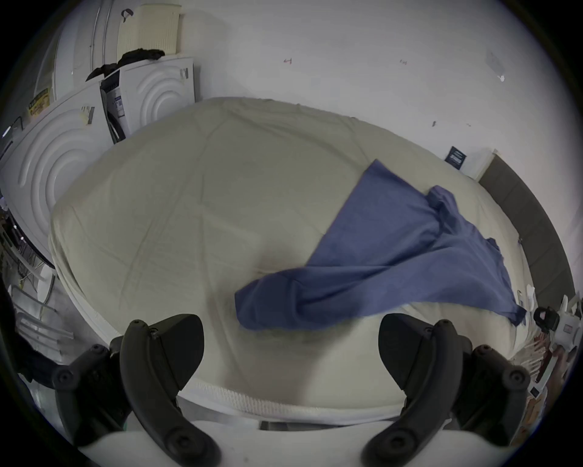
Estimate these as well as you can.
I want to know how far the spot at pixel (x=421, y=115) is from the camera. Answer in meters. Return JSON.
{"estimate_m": 0.708}

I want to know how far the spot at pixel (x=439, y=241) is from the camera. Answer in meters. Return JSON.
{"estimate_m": 0.258}

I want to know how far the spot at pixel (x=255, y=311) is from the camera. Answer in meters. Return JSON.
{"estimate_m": 0.164}

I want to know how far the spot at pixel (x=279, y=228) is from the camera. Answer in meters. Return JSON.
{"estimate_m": 0.238}

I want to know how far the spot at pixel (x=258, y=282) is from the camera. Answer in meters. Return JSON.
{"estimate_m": 0.186}

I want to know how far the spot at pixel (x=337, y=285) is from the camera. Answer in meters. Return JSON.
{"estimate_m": 0.195}

